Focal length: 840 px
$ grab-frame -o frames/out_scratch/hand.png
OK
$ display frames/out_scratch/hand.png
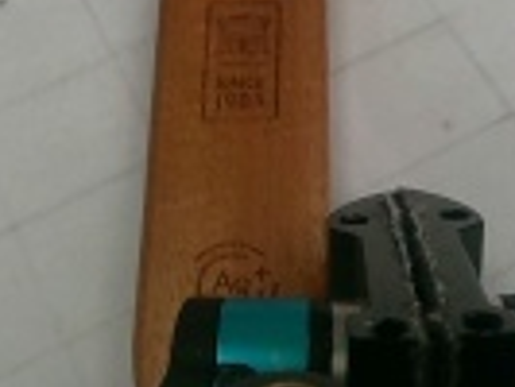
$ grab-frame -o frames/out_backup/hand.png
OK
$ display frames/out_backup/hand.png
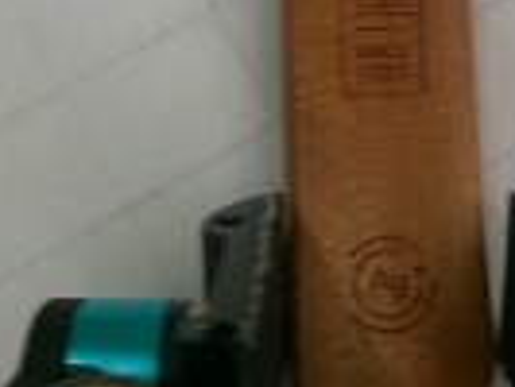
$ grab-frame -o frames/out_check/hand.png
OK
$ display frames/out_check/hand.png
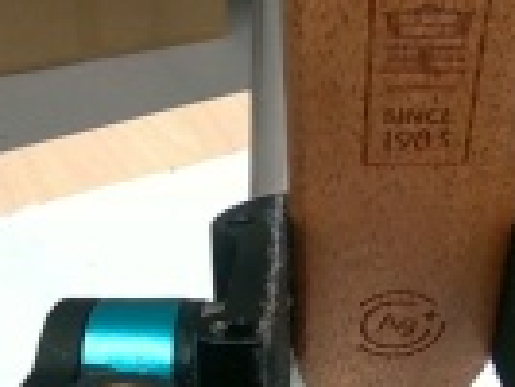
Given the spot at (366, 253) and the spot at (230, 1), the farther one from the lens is the spot at (230, 1).
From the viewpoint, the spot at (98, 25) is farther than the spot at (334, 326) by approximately 194.5 cm.
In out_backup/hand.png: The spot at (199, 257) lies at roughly 11.2 cm from the camera.
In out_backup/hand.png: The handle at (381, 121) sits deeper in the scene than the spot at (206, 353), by 3.5 cm.
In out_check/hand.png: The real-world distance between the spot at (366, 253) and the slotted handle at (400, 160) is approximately 1.1 cm.
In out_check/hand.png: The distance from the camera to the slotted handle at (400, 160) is 8.7 cm.
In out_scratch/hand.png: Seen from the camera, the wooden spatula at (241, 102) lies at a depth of 11.6 cm.
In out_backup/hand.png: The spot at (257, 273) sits 7.8 cm from the camera.
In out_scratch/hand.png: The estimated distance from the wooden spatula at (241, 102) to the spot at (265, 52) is 0.9 cm.
